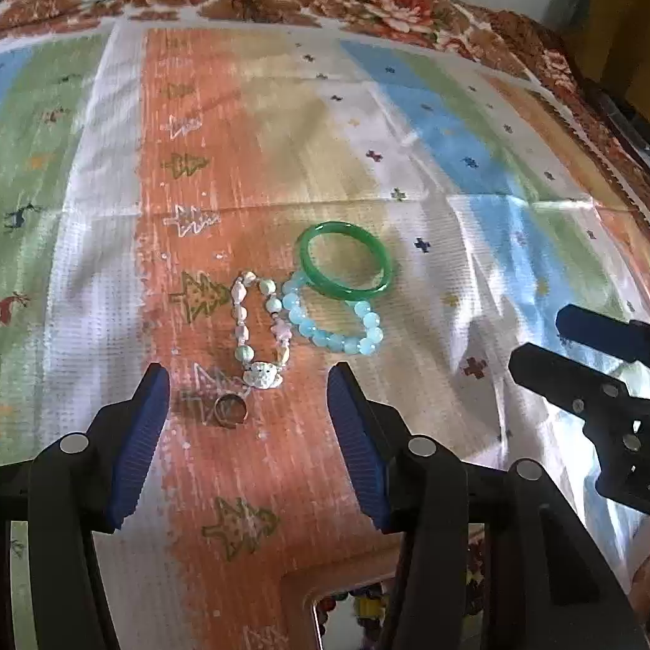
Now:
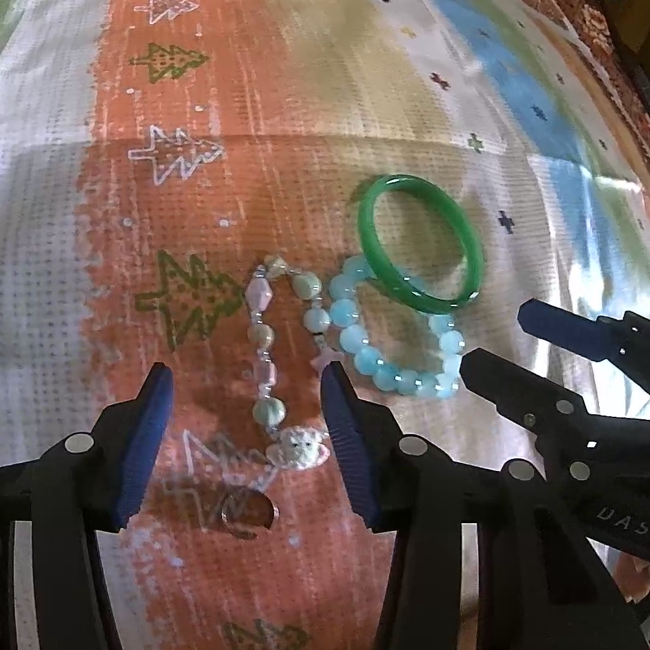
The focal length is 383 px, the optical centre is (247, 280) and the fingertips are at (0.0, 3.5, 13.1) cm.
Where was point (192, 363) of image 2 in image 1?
[200, 329]
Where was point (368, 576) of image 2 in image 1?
[319, 473]
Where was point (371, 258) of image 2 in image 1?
[308, 273]
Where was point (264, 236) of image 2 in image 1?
[243, 262]
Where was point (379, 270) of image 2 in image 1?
[314, 279]
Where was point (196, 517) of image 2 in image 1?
[200, 415]
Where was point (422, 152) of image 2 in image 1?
[351, 206]
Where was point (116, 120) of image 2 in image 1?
[154, 202]
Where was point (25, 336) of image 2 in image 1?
[104, 314]
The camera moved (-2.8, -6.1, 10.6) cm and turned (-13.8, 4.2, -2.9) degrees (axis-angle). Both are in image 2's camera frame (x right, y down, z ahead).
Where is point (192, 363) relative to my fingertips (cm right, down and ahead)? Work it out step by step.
Same point in image 1: (200, 329)
Lens distortion: small
With the camera's turn undone = (200, 329) rotated by (13.8, -4.2, 2.9) degrees = (171, 233)
Parallax in y = 233 − 363 = -130 px
Pixels from centre = 233 − 280 = -47 px
Depth = (focal length × move down − pixels from centre × move ahead) ÷ parallax = (383 × (-6.1) − (-47) × 10.6) ÷ (-130) = (-2336.3 − (-498.2)) ÷ (-130) = -1838.1 ÷ (-130) = 14.1 cm
Right of the camera = (x − centre x) × depth ÷ focal length = (192 − 247) × 14.1 ÷ 383 = -2.0 cm
Down from the camera = (y − centre y) × depth ÷ focal length = (363 − 280) × 14.1 ÷ 383 = 3.1 cm
From the fingertips = (right, down, depth) − fingertips = (-2.0, 3.1, 14.1) − (0.0, 3.5, 13.1) = (-2.0, -0.4, 1.0) cm
Between the fingers? maybe
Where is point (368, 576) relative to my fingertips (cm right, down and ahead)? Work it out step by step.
Same point in image 1: (319, 473)
Lens distortion: too large to triangulate
Estimated depth ≈ 11.8 cm
Right of the camera ≈ 5.0 cm
Down from the camera ≈ 12.4 cm
From the fingertips = (right, down, depth) − fingertips = (5.0, 12.4, 11.8) − (0.0, 3.5, 13.1) = (5.0, 8.9, -1.3) cm
Between the fingers? no
